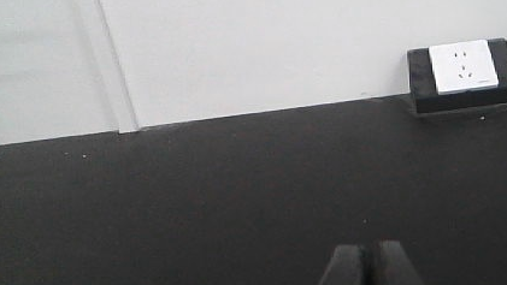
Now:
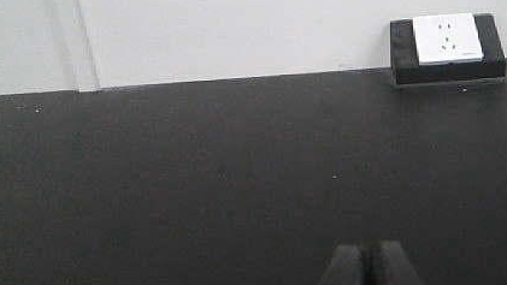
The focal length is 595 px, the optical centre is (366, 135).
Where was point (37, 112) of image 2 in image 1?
[84, 156]
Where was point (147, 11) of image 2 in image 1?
[179, 54]
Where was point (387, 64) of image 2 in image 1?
[407, 91]
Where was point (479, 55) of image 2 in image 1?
[495, 82]
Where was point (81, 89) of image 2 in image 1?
[121, 130]
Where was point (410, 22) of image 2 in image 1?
[426, 51]
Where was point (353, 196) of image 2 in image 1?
[382, 238]
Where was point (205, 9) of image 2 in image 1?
[232, 49]
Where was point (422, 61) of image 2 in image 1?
[440, 91]
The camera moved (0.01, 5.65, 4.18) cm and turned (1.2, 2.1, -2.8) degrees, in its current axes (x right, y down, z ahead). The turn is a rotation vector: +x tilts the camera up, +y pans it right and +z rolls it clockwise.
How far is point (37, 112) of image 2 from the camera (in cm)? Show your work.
In image 1: (84, 156)
Lens distortion: small
Corrected for the turn = (84, 156) rotated by (-1.2, -2.1, 2.8) degrees = (56, 154)
Parallax in y = 154 − 112 = 42 px
Pixels from centre = 154 − 135 = 19 px
Depth = (focal length × move down − pixels from centre × move ahead) ÷ parallax = (595 × 5.65 − 19 × 4.18) ÷ 42 = (3361.75 − 79.42) ÷ 42 = 3282.33 ÷ 42 = 78.2 cm
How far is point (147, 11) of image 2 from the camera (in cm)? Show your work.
In image 1: (179, 54)
Lens distortion: small
Corrected for the turn = (179, 54) rotated by (-1.2, -2.1, 2.8) degrees = (159, 56)
Parallax in y = 56 − 11 = 45 px
Pixels from centre = 56 − 135 = -79 px
Depth = (focal length × move down − pixels from centre × move ahead) ÷ parallax = (595 × 5.65 − (-79) × 4.18) ÷ 45 = (3361.75 − (-330.22)) ÷ 45 = 3691.97 ÷ 45 = 82.0 cm
